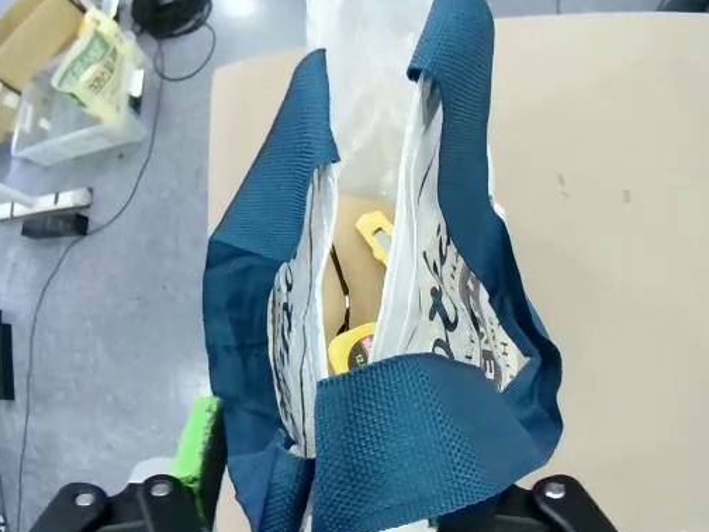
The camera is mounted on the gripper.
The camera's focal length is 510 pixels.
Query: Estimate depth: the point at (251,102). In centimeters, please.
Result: ~46.5 centimeters.
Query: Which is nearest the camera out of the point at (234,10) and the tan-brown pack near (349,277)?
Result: The tan-brown pack near (349,277).
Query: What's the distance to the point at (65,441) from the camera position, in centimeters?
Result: ~147.7 centimeters.
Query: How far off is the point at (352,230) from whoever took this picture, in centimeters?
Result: ~41.7 centimeters.
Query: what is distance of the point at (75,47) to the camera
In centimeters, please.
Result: ~140.3 centimeters.
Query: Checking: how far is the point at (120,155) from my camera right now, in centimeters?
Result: ~161.1 centimeters.
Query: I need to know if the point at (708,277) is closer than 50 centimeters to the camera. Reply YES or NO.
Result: YES.
